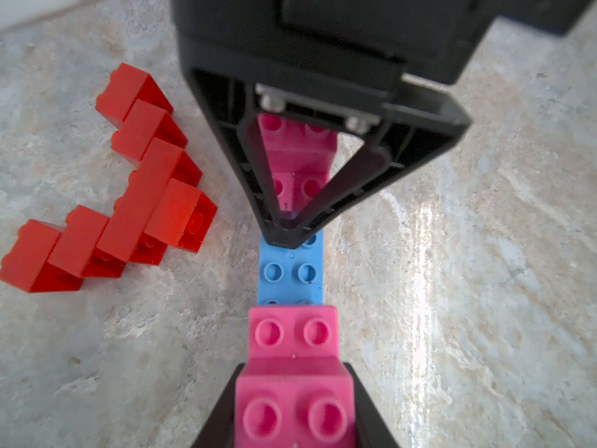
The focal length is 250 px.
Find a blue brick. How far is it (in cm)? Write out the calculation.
Position in the image: (290, 284)
Edges: (259, 268), (323, 268)
Size in pixels = 323 - 259 = 64 px
Physical size ~ 3.0 cm
Depth = focal length * physical size / size in pixels = 250 * 3.0 / 64 = 11.7 cm
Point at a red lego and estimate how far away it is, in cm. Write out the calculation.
Position in the image: (132, 85)
Edges: (111, 123), (153, 80)
Size in pixels = sqrt((153 - 111)**2 + (123 - 80)**2) = 60 px
Physical size ~ 3.4 cm
Depth = focal length * physical size / size in pixels = 250 * 3.4 / 60 = 14.2 cm
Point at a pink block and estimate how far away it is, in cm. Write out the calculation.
Position in the image: (296, 395)
Edges: (235, 403), (353, 403)
Size in pixels = 353 - 235 = 118 px
Physical size ~ 3.1 cm
Depth = focal length * physical size / size in pixels = 250 * 3.1 / 118 = 6.6 cm
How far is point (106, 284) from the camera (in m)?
0.157
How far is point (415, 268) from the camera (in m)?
0.160
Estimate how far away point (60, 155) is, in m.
0.171
